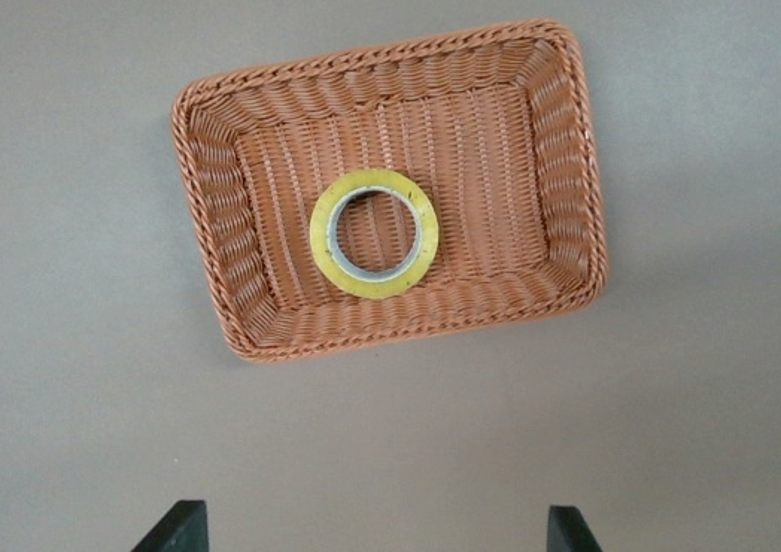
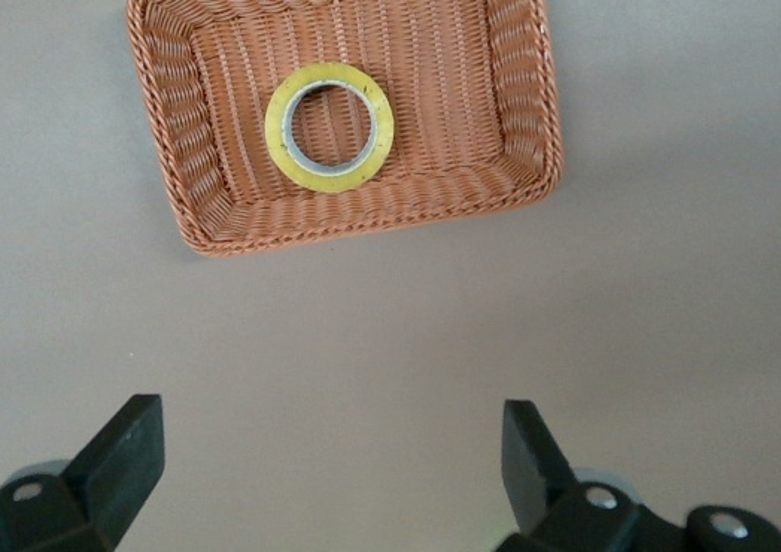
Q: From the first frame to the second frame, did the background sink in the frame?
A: No
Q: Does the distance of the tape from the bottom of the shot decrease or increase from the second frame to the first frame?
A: Decrease
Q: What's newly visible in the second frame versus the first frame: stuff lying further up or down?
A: Down
